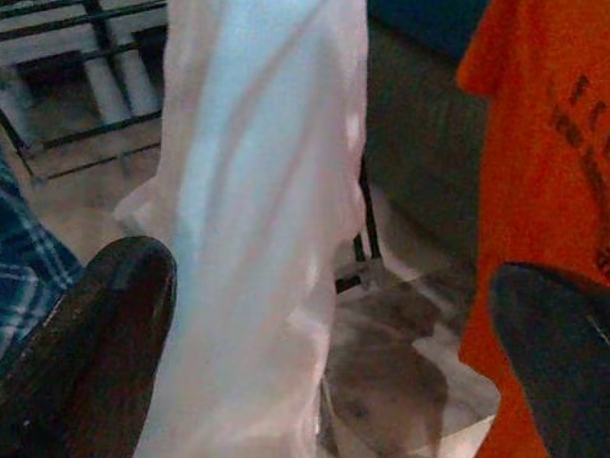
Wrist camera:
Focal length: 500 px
(1) Let me know the depth of the point at (x=540, y=408). Use a full sentence.
Solution: Measured from the camera, the point at (x=540, y=408) is 83 mm away.
(2) The point at (x=411, y=319) — depth? Use a full sentence.
Solution: The camera sees the point at (x=411, y=319) at a depth of 889 mm.
(3) From the viewpoint of this shot, is the point at (x=44, y=324) under 40 mm away?
Solution: Nope.
(4) Of the point at (x=513, y=284) and the point at (x=425, y=395), which lies nearer to the camera? Use a full sentence.
Solution: Between the point at (x=513, y=284) and the point at (x=425, y=395), the lens is nearest to the point at (x=513, y=284).
